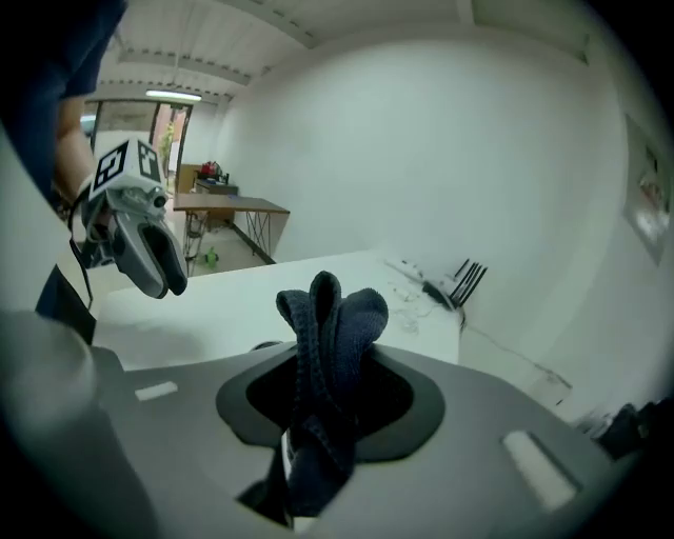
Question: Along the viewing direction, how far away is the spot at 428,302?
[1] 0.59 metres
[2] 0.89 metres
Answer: [1]

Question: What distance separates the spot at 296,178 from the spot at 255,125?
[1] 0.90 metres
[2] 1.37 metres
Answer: [2]

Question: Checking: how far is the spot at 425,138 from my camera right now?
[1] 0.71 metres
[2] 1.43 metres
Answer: [1]

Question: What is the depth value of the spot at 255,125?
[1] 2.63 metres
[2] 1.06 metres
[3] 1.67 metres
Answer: [3]

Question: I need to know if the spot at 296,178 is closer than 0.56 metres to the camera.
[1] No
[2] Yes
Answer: [1]

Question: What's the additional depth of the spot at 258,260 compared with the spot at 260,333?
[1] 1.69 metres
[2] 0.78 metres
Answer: [1]

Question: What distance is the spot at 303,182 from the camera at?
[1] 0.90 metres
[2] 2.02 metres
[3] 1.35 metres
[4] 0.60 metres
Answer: [3]

